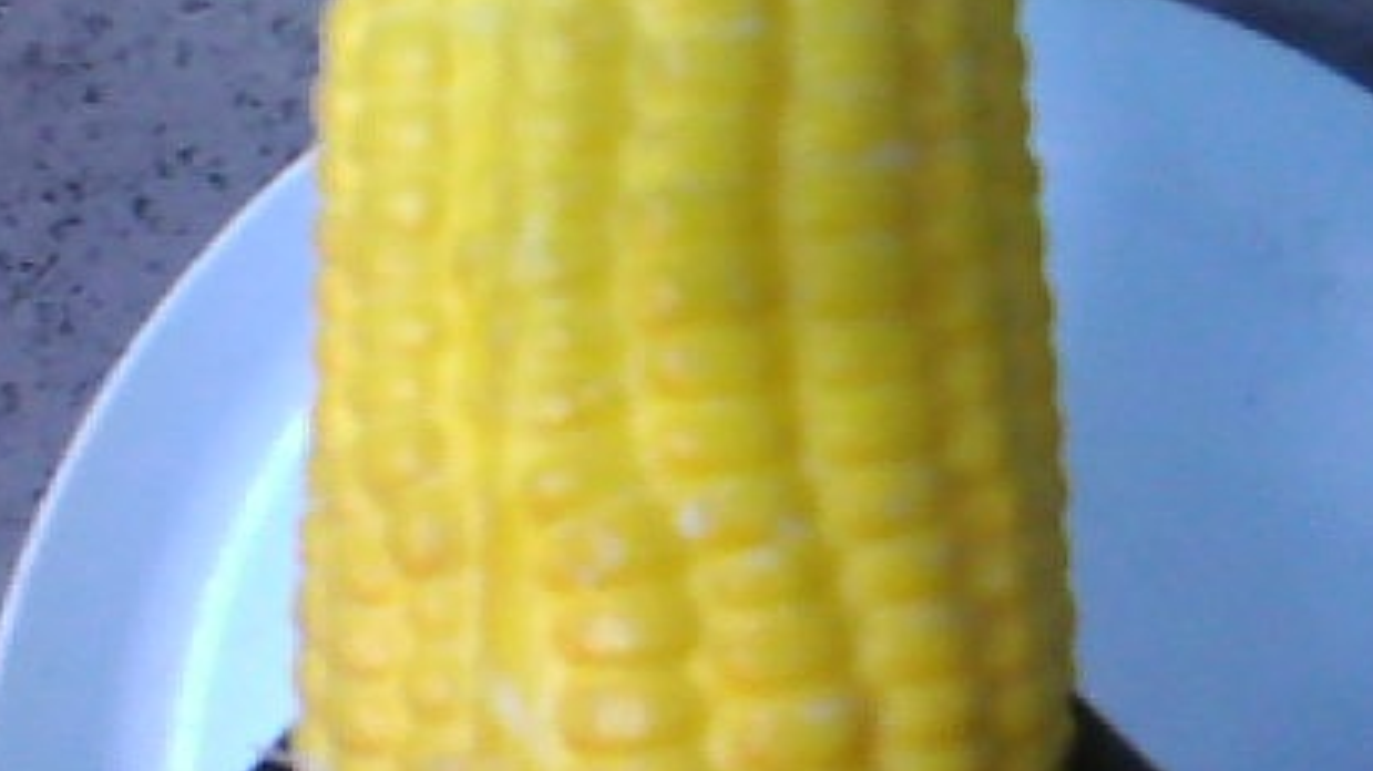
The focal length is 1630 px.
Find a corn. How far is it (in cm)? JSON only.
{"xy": [683, 736], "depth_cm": 7.9}
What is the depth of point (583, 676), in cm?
8.0
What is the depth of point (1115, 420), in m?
0.175
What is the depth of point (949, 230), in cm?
8.7
